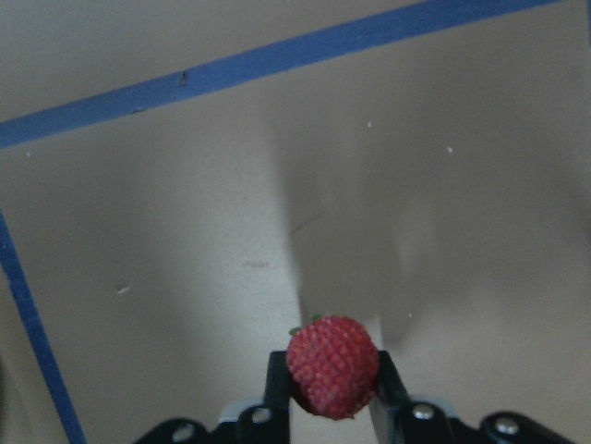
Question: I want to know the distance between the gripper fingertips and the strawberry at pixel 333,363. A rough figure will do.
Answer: 3 cm

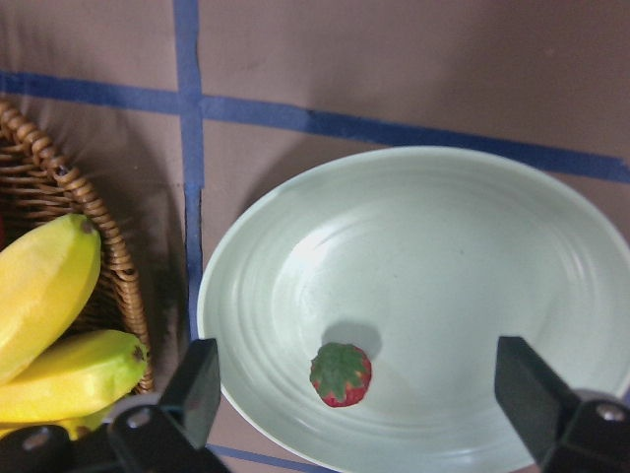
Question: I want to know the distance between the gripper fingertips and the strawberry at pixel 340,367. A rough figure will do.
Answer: 7 cm

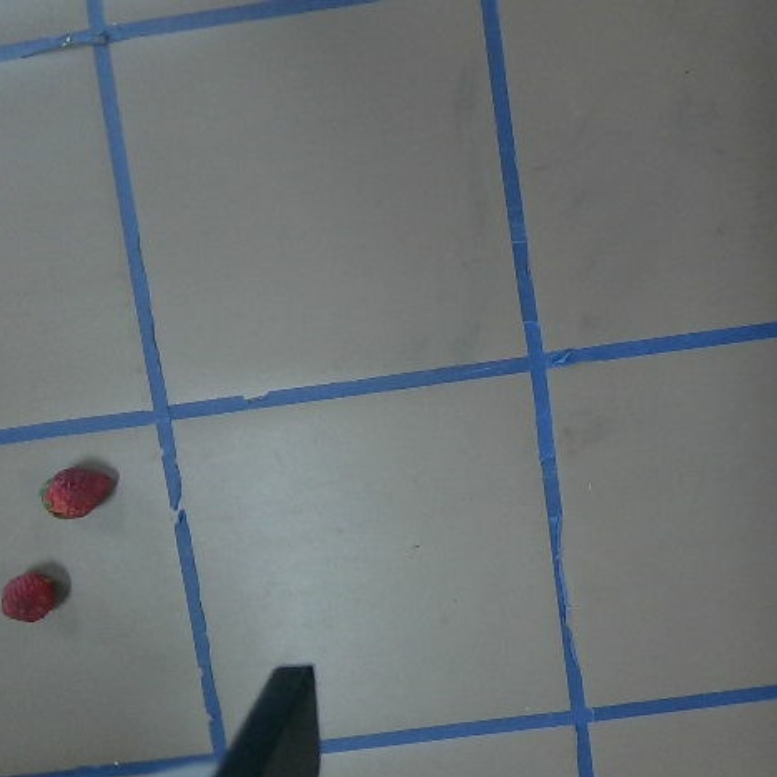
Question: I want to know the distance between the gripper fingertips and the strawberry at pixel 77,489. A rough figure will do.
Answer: 42 cm

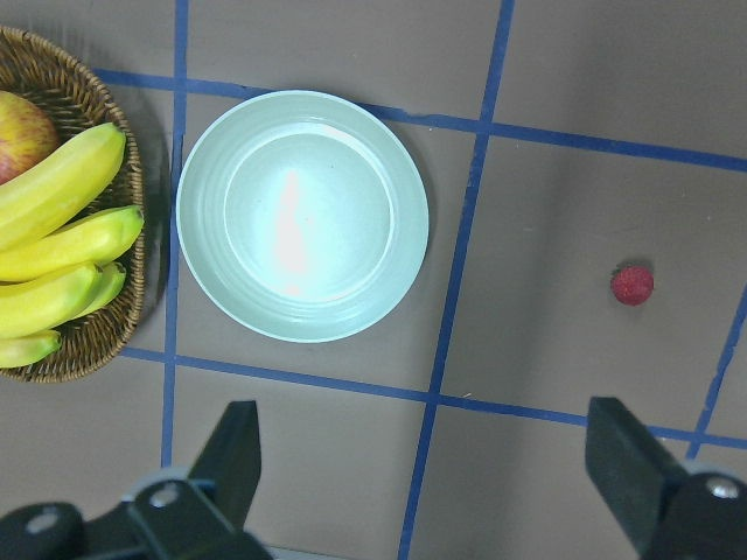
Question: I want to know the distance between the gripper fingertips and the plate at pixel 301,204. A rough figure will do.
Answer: 31 cm

